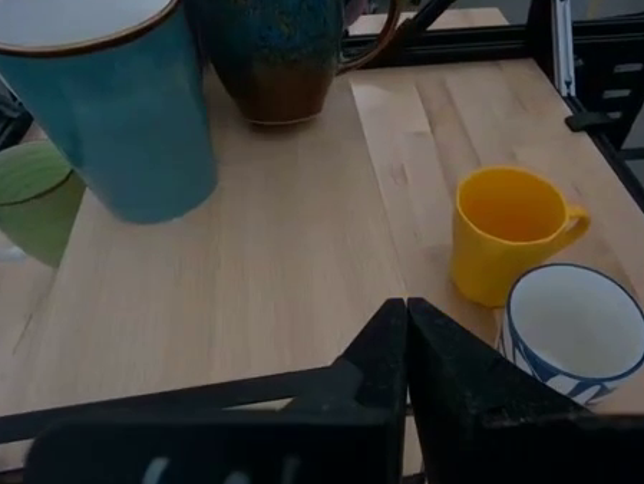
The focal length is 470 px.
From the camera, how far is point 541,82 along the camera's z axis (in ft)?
2.12

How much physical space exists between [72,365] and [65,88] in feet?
0.42

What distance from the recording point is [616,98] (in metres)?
0.73

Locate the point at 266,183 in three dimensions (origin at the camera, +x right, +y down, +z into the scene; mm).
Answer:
(-36, -39, 312)

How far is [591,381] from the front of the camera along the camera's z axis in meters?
0.24

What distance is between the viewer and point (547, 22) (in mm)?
635

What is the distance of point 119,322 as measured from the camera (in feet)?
0.80

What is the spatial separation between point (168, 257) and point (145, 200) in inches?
1.54

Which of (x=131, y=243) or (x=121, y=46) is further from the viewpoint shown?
(x=131, y=243)

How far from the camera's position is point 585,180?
50.6 cm

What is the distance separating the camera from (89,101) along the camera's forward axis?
0.23m

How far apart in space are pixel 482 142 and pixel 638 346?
14.06 inches

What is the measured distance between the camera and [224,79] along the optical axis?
12.78 inches

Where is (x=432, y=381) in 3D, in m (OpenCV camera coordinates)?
(0.019, 0.024, 0.079)

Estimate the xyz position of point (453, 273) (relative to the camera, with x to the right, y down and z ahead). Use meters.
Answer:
(0.122, 0.029, 0.417)

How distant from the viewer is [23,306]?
45.1 cm

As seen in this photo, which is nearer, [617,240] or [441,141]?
[617,240]

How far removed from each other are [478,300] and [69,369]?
0.31m

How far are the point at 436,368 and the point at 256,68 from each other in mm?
269

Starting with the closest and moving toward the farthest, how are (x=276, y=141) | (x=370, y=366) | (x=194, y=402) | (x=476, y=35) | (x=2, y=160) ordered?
1. (x=370, y=366)
2. (x=194, y=402)
3. (x=276, y=141)
4. (x=2, y=160)
5. (x=476, y=35)

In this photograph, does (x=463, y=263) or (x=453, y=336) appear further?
(x=463, y=263)

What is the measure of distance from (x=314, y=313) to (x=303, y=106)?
0.16 meters

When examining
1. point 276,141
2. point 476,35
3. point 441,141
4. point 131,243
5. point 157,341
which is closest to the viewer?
point 157,341
